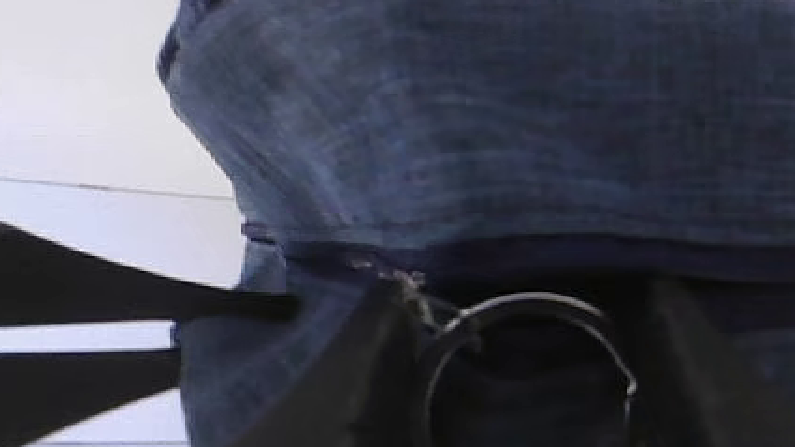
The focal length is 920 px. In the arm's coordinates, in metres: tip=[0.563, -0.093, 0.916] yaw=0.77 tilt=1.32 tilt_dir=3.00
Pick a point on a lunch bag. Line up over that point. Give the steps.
Lunch bag: at (676, 109)
Spot straight below the gripper: (557, 345)
Error right in the picture ~ 0.014 m
Error up in the picture ~ 0.031 m
Picture right, in the arm's axes = (cos(yaw), sin(yaw)) = (cos(0.77), sin(0.77)) = (0.718, 0.696)
Picture up, in the arm's axes = (-sin(yaw), cos(yaw)) = (-0.696, 0.718)
Move = error right * picture right + error up * picture up = 0.014 * (0.718, 0.696) + 0.031 * (-0.696, 0.718) = (-0.012, 0.032) m
New position = tip + move = (0.563, -0.093) + (-0.012, 0.032) = (0.551, -0.061) m
Distance to move = sqrt((-0.012)**2 + 0.032**2) = 0.034 m
Lined up to begin with (within 0.02 m)? 0.034 >= 0.02, so no
